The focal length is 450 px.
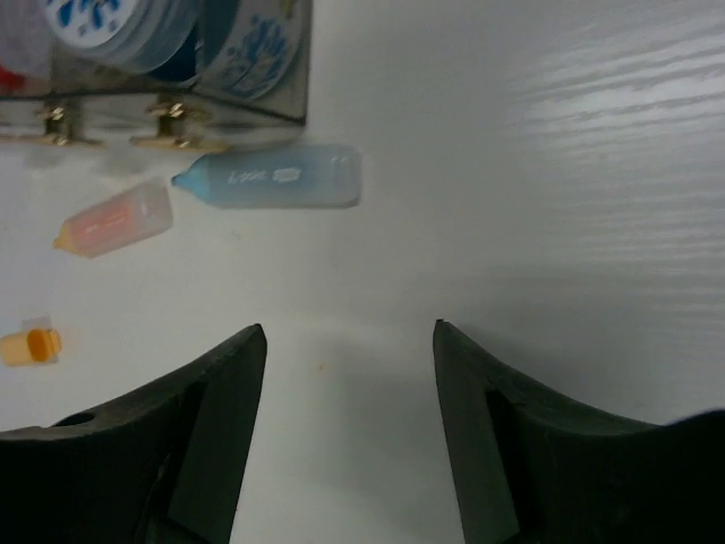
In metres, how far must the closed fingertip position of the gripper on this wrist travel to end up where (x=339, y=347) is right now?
0.05

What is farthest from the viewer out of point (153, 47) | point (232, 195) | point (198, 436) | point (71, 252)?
point (71, 252)

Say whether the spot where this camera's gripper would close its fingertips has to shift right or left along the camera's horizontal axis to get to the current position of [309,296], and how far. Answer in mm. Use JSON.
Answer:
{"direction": "left", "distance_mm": 20}

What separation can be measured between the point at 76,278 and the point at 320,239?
18.7 cm

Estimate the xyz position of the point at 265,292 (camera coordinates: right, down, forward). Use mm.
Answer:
(-48, 8, 215)

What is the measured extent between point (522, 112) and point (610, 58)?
0.098 feet

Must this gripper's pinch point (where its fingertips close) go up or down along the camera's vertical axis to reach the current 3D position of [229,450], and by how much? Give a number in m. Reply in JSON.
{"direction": "down", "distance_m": 0.023}

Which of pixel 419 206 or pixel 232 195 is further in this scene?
pixel 232 195

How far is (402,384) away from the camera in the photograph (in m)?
0.19

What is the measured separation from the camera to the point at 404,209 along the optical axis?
0.18 m

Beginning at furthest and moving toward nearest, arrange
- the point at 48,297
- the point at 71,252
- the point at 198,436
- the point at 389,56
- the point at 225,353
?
the point at 48,297 > the point at 71,252 > the point at 389,56 > the point at 225,353 > the point at 198,436

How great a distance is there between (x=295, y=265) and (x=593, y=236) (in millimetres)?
122

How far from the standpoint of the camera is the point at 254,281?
0.713ft

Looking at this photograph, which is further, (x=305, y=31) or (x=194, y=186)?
(x=194, y=186)

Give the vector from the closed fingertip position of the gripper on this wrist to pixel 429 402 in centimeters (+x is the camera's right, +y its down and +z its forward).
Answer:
(3.2, 3.3, 3.5)

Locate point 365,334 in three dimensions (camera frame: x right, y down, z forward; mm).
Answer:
(0, 26, 193)

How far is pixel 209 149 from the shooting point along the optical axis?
0.597ft

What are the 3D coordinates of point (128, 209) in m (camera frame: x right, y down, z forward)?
(-0.123, -0.035, 0.232)

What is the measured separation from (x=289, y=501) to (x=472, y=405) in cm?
16.9

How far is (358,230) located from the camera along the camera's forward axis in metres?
0.19

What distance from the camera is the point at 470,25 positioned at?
6.24 inches

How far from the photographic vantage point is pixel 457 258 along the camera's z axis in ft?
0.56

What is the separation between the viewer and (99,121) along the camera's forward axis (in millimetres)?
219

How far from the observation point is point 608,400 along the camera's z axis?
0.502 ft

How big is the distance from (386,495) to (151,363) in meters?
0.16

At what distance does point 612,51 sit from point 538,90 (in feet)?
0.08

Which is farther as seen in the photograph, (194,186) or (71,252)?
(71,252)
